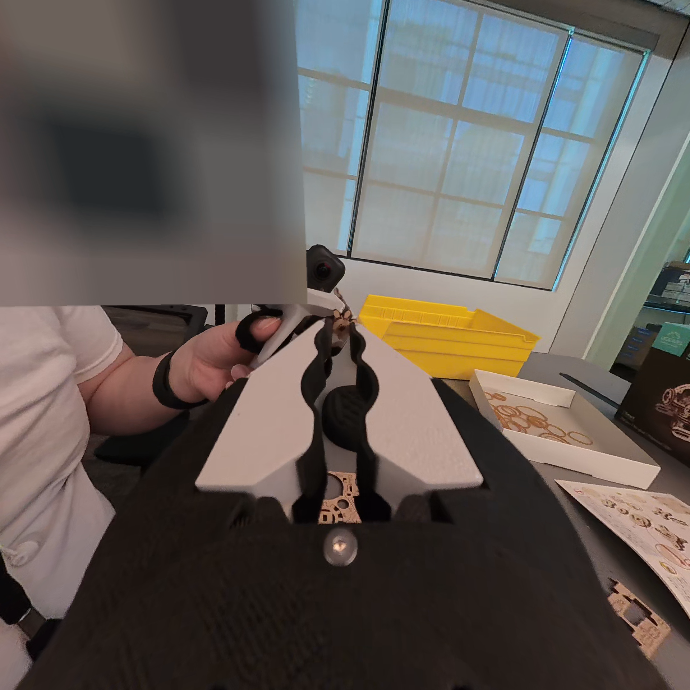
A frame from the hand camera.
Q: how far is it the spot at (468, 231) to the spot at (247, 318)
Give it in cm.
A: approx. 319 centimeters
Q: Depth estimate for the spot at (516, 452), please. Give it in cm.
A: approx. 7 centimeters
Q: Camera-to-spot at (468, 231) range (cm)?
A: approx. 290 centimeters
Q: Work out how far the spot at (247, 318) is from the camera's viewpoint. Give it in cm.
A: approx. 22 centimeters
